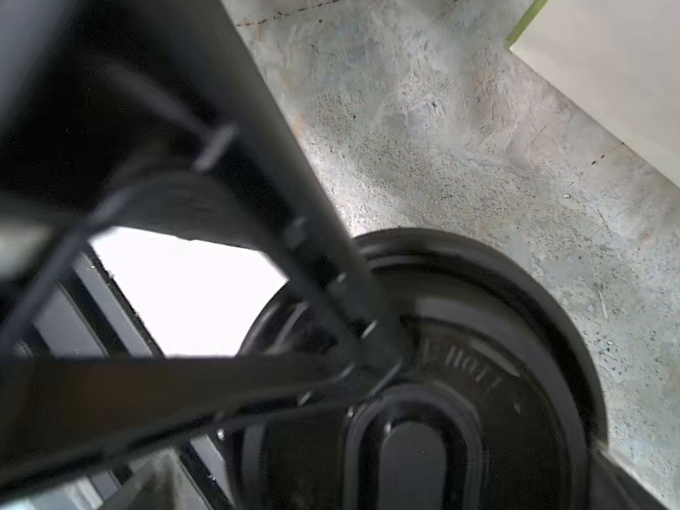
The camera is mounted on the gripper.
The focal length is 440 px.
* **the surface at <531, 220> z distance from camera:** 19 centimetres
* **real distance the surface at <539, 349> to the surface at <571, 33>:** 11 centimetres
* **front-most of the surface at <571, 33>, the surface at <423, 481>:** the surface at <423, 481>
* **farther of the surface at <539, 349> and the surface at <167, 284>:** the surface at <167, 284>
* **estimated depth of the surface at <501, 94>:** 18 centimetres
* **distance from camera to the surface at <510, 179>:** 19 centimetres
